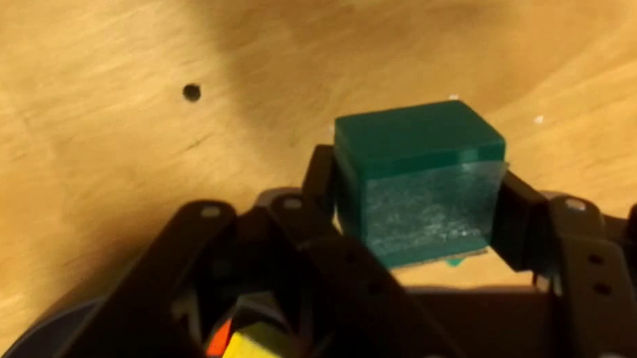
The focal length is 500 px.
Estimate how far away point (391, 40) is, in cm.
25.1
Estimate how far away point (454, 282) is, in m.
0.309
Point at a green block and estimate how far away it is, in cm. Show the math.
Position in the image: (422, 187)
Edge pixels: (344, 196), (505, 172)
Span in pixels = sqrt((505 - 344)^2 + (196 - 172)^2) = 163 px
Actual span ≈ 4.4 cm
Depth = focal length * actual span / span in pixels = 500 * 4.4 / 163 = 13.5 cm
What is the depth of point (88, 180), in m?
0.262
